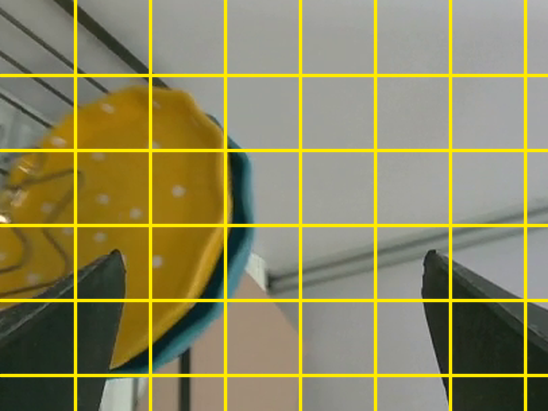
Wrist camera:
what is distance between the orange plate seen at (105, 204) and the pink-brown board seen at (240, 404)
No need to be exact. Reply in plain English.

It's about 34 cm.

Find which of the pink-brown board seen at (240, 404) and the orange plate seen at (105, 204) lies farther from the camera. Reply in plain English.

It would be the pink-brown board.

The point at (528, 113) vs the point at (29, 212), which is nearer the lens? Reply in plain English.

The point at (29, 212).

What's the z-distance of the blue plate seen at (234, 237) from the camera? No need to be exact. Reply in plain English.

That's 31 cm.

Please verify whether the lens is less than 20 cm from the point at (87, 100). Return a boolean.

False

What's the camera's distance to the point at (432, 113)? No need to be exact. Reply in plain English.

The point at (432, 113) sits about 49 cm away.

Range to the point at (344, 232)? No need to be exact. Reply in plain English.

I'd estimate 71 cm.

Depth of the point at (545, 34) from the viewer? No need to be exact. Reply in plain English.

Roughly 41 cm from the viewpoint.

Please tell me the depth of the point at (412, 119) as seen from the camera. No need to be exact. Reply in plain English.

About 50 cm.

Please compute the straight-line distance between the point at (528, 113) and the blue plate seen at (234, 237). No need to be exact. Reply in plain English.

They're about 35 cm apart.

